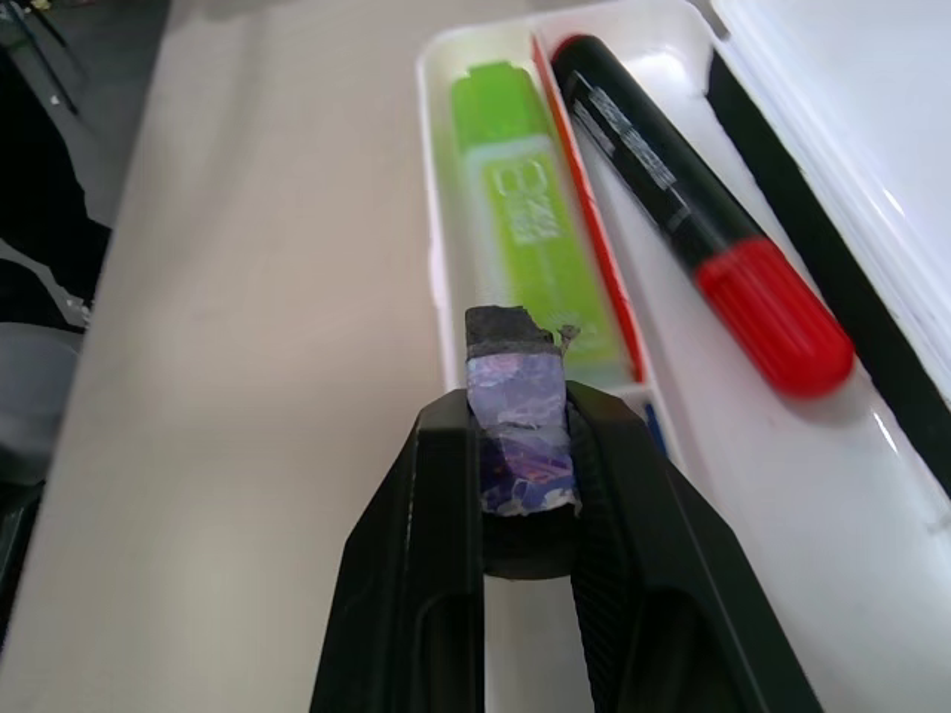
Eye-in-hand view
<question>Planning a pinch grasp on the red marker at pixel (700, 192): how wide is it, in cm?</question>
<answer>1.9</answer>
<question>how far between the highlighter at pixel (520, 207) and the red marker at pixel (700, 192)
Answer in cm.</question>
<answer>4.5</answer>
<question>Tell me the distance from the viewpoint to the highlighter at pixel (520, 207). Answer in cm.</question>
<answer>15.2</answer>
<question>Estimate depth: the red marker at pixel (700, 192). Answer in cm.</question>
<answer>14.3</answer>
